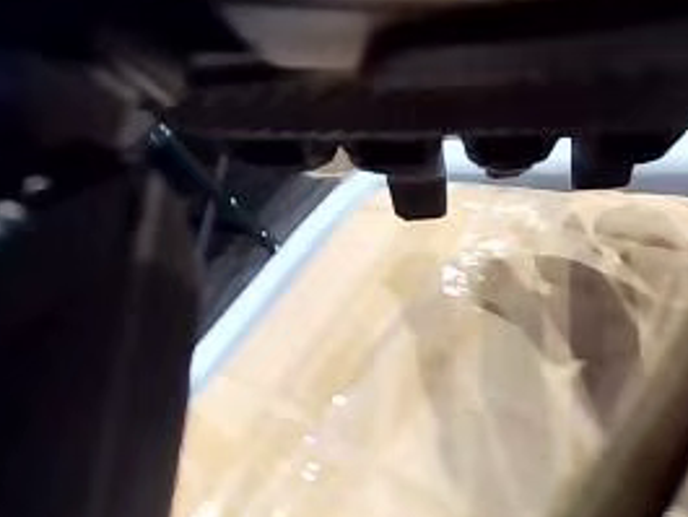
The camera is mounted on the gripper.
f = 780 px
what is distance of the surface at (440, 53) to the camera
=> 0.064 m
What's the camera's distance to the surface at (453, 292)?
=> 0.210 m
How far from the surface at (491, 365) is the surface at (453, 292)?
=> 0.028 m
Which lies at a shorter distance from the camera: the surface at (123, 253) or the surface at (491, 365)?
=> the surface at (123, 253)
